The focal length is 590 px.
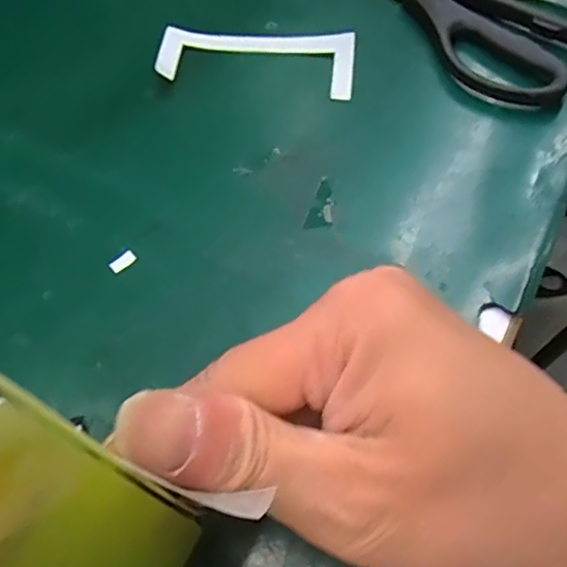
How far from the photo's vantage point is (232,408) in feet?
0.450

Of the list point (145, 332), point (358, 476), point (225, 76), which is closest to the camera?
point (358, 476)

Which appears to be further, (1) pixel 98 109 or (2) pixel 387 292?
(1) pixel 98 109

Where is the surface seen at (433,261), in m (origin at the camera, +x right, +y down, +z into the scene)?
(0.061, -0.009, 0.241)

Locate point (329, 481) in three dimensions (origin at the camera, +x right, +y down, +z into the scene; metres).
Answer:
(0.010, 0.044, 0.131)

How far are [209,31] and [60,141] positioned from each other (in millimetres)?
98

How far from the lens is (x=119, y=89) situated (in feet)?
0.947

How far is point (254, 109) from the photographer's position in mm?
282

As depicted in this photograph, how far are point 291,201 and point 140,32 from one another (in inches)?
5.29

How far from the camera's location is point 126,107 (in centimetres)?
28.2

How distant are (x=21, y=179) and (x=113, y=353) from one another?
10.0 cm

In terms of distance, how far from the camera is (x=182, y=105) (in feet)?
0.927

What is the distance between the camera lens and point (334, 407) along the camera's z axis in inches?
5.53

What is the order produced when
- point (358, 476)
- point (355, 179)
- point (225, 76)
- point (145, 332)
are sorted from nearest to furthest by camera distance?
point (358, 476) < point (145, 332) < point (355, 179) < point (225, 76)

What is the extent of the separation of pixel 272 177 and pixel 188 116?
0.053 metres

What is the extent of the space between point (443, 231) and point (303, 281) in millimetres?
65

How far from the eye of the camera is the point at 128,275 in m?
0.243

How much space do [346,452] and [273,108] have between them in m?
0.194

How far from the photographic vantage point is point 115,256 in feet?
0.810

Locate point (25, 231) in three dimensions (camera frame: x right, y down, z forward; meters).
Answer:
(-0.111, -0.022, 0.252)

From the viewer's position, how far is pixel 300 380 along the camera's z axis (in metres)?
0.141

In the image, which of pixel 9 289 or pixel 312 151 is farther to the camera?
pixel 312 151
